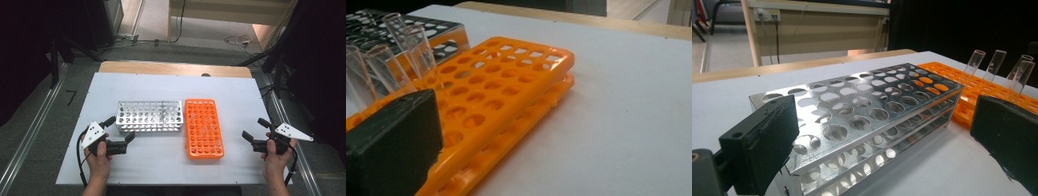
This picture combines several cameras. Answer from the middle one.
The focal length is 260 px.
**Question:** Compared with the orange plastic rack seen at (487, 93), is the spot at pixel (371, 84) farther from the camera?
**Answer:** No

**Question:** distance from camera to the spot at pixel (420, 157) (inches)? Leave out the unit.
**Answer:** 3.1

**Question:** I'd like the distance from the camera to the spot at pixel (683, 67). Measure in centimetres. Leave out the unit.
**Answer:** 29.1

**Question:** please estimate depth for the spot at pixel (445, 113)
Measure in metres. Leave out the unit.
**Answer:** 0.220

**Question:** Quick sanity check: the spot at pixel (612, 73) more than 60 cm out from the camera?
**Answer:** No

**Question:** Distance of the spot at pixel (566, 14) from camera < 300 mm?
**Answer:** No

